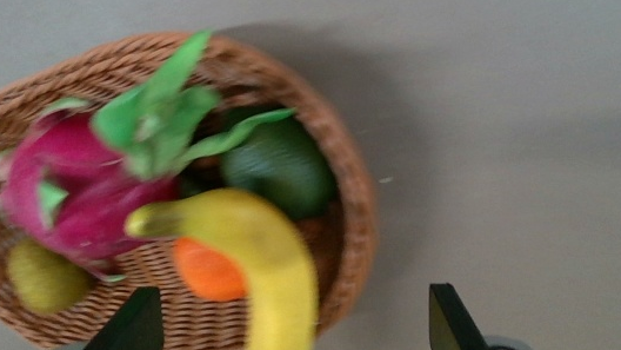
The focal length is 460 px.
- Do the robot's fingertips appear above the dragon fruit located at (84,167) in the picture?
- No.
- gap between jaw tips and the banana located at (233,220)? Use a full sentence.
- From the fingertips, the distance to the banana located at (233,220) comes to 8.5 centimetres.
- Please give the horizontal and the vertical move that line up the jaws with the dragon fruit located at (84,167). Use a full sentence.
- The sideways and vertical offset from the gripper's axis to the dragon fruit located at (84,167) is 12.9 centimetres left and 2.6 centimetres up.
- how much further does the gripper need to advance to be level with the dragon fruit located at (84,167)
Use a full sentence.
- Moving straight along its axis, the tool tip reaches the level of the dragon fruit located at (84,167) after 10.4 centimetres.
